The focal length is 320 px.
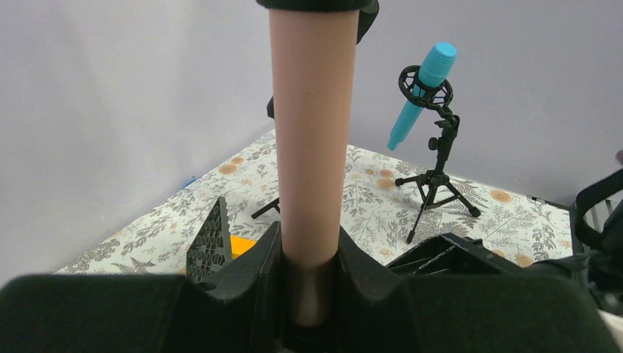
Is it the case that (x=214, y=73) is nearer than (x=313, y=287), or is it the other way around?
(x=313, y=287)

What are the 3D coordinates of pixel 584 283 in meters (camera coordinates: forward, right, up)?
(0.202, 0.175, -0.067)

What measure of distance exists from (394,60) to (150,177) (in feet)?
1.890

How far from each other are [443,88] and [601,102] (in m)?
0.316

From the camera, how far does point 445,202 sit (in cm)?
60.5

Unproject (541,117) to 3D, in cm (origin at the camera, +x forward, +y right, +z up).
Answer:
(63.7, 46.5, 12.8)

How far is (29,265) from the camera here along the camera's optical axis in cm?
46.0

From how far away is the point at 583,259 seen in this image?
22.0 centimetres

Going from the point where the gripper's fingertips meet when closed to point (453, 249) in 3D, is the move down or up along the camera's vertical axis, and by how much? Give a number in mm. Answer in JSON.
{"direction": "down", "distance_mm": 32}

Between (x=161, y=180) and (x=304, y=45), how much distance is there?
2.060ft

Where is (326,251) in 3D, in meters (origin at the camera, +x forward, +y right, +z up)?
(0.097, 0.004, -0.022)

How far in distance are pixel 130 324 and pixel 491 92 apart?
0.765 metres

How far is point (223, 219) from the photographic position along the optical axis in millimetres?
437

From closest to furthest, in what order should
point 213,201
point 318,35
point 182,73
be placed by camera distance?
point 318,35, point 182,73, point 213,201

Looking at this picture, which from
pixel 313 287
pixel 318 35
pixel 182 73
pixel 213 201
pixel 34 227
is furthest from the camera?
pixel 213 201

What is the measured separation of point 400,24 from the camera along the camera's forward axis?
67.5 centimetres

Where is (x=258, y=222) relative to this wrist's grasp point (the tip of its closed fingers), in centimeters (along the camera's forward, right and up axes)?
(43.7, -9.8, -6.0)

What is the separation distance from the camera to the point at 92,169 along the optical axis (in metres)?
0.495

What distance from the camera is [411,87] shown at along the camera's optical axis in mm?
538

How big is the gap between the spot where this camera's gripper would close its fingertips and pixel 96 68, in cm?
47.0

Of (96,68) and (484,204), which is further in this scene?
(484,204)

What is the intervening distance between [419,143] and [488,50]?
0.245 metres

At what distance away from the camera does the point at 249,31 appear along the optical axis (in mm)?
695

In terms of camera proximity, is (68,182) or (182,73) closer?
(68,182)

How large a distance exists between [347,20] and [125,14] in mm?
533

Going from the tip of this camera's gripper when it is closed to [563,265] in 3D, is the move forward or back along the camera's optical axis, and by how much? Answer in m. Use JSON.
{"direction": "forward", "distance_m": 0.070}

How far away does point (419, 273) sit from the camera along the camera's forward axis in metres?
0.234
